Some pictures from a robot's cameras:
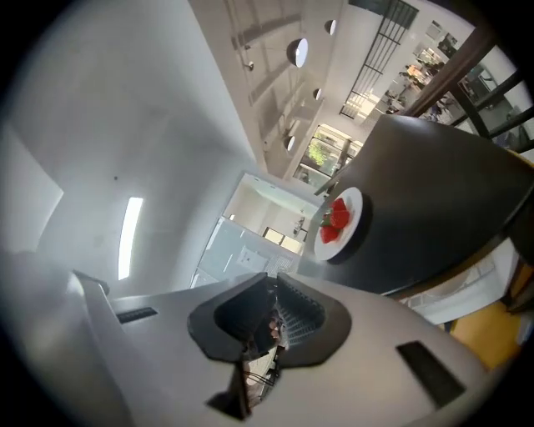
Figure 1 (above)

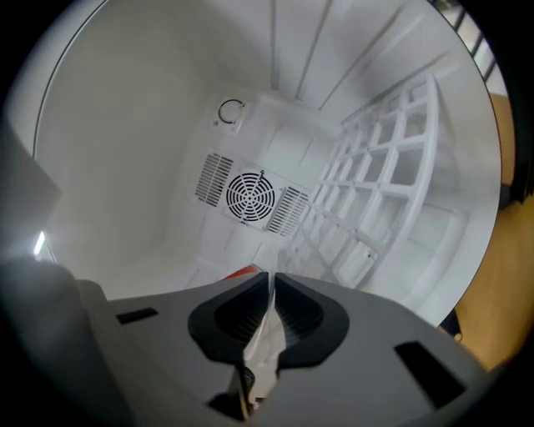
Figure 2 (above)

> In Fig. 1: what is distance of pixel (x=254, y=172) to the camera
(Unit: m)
2.15 metres
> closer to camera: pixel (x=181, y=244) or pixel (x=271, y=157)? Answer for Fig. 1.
pixel (x=181, y=244)
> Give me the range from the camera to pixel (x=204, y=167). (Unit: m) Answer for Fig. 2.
0.19 metres
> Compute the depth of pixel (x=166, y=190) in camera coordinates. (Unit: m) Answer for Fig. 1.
2.05 metres
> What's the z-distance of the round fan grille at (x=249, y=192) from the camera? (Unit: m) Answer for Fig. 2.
0.20 metres
